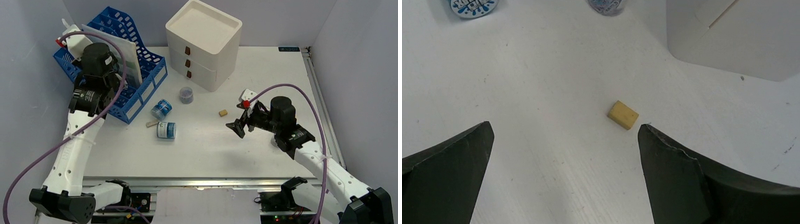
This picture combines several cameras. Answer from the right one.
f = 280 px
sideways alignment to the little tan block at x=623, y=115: right by 6.3 cm
